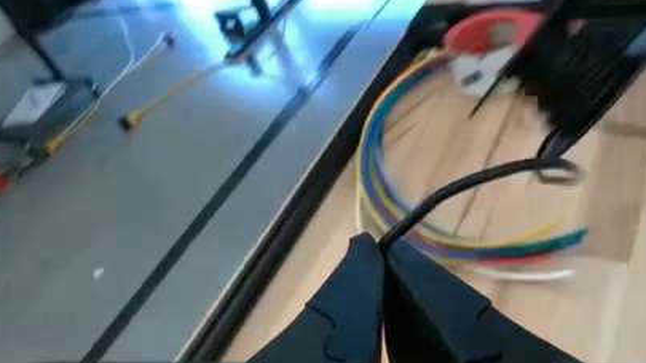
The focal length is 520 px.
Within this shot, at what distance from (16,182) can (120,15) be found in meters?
2.01

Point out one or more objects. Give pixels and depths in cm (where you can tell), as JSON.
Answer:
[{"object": "wire", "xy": [404, 230]}, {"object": "spool", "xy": [576, 66], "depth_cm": 18.4}]

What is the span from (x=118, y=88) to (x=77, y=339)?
190.3 centimetres

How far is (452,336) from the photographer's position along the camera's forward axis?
0.211 ft

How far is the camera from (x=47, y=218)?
2373 millimetres

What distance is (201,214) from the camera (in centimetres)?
199.2

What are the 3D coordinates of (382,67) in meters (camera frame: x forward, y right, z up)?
(0.625, 0.071, 0.138)

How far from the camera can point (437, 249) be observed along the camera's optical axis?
16.54 inches

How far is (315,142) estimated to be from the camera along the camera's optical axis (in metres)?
2.09

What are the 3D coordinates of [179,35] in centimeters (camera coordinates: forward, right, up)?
(348.9, -97.1, 98.5)

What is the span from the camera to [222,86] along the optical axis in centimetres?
273.8

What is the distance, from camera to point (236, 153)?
2.22m

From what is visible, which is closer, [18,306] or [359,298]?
[359,298]

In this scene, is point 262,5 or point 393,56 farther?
point 262,5

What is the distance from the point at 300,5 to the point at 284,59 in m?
0.64

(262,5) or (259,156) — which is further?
(262,5)

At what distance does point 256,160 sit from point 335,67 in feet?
2.18

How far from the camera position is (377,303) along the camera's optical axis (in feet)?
0.25
